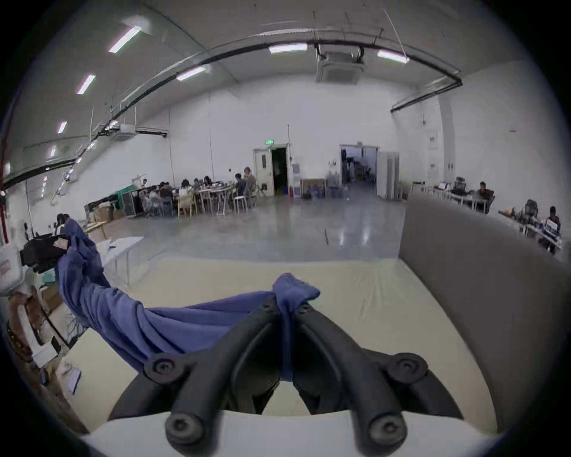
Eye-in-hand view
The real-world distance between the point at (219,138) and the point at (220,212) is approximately 150.1 in.
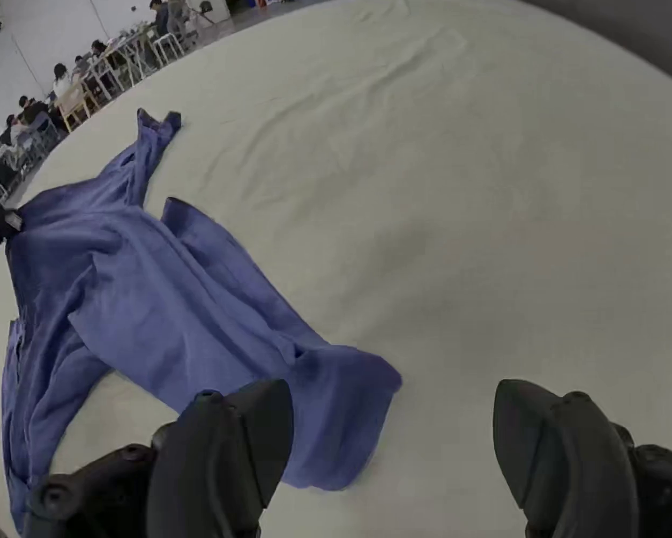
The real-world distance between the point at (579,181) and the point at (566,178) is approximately 0.5 in.
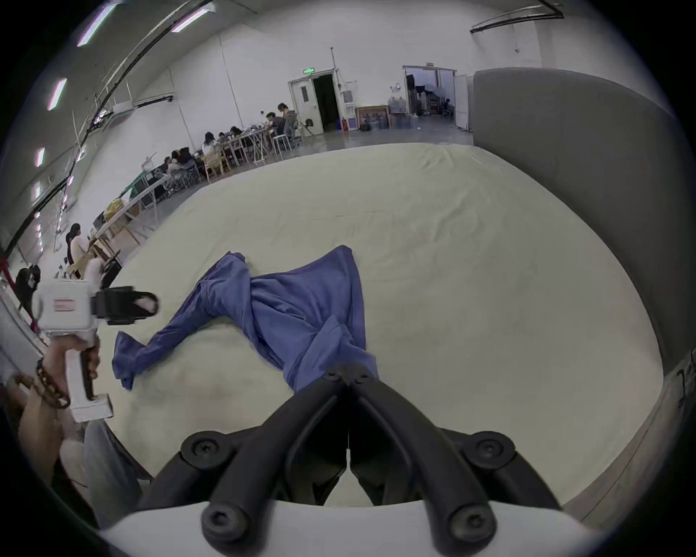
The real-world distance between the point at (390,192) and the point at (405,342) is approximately 17.7 in.
